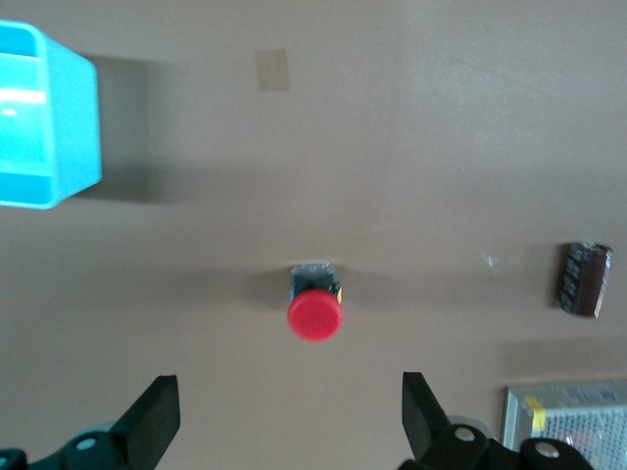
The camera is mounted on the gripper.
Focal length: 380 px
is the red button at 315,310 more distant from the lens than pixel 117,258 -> No
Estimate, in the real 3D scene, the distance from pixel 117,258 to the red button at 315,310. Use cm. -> 18.5 centimetres
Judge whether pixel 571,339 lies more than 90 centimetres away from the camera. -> No
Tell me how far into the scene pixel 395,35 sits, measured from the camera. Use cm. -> Looks like 28.7 centimetres.
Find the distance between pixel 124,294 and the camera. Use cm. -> I'd say 33.4 centimetres.
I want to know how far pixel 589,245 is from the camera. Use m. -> Approximately 0.330 metres.
